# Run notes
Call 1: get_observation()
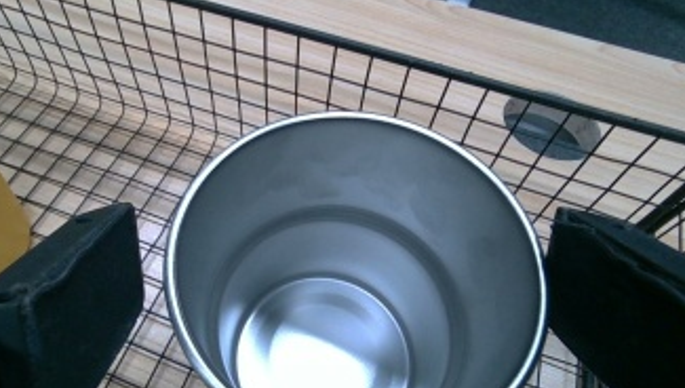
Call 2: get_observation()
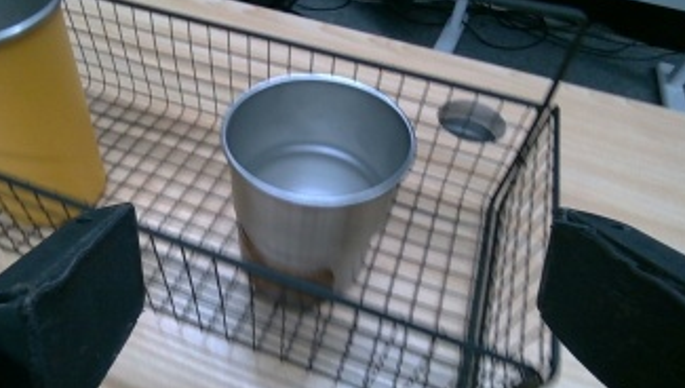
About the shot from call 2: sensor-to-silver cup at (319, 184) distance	22.9 cm
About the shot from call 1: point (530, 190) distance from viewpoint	22.4 cm
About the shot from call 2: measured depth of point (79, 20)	38.8 cm
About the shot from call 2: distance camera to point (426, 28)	175.9 cm
